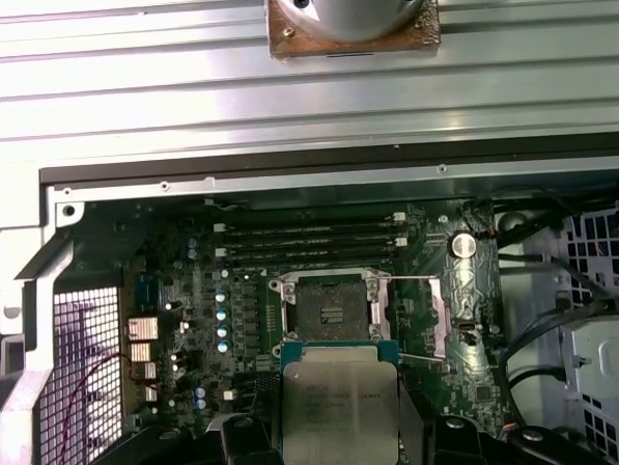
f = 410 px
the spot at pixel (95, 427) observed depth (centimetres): 27.6
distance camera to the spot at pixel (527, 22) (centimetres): 37.6
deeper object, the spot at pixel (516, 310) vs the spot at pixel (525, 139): spot at pixel (516, 310)
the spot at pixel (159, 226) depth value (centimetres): 35.5
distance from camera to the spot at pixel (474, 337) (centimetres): 33.9
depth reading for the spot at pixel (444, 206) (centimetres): 34.8
